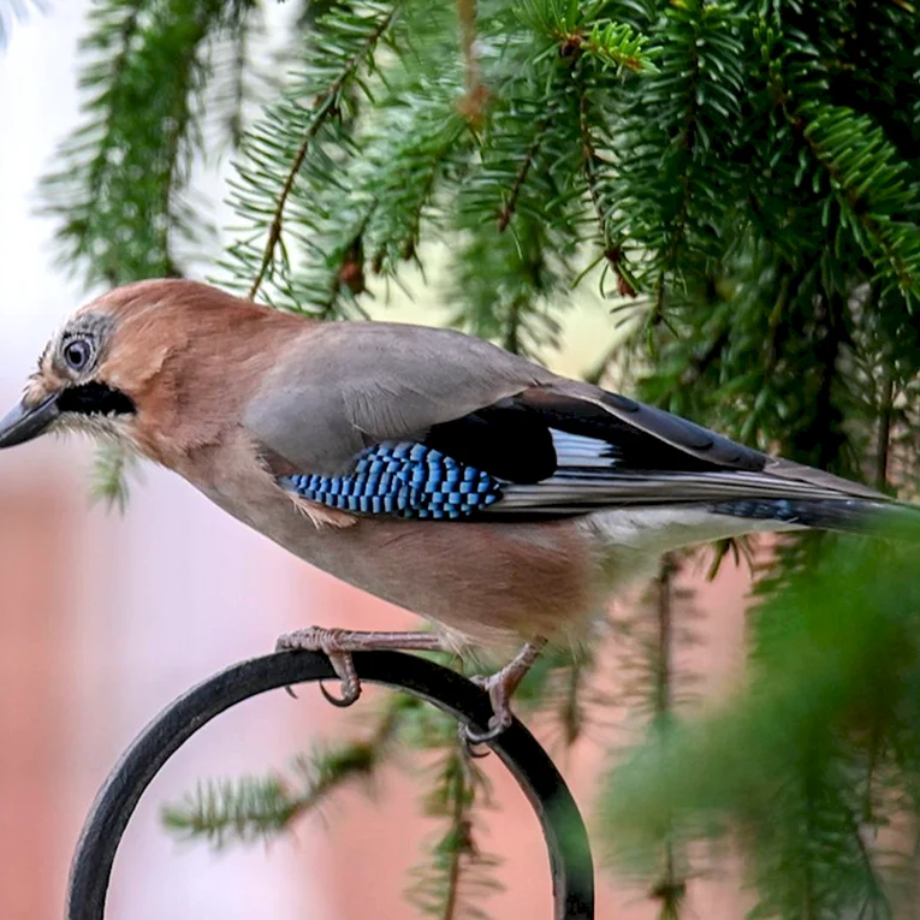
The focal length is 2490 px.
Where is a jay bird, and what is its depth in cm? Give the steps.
Location: (416, 467)
Opposite edges: (36, 369), (859, 529)
Apparent span = √((859 - 36)² + (529 - 369)²) = 838 px
Real span ≈ 26.1 cm
Depth = focal length · real span / apparent span = 2490 · 26.1 / 838 = 77.6 cm
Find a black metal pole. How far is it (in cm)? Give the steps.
Location: (303, 672)
Opposite edges: (117, 764), (552, 764)
Apparent span = 552 - 117 = 435 px
Real span ≈ 11.9 cm
Depth = focal length · real span / apparent span = 2490 · 11.9 / 435 = 68.1 cm
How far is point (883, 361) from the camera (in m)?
0.743
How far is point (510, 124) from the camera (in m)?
0.703
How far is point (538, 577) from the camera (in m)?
0.775
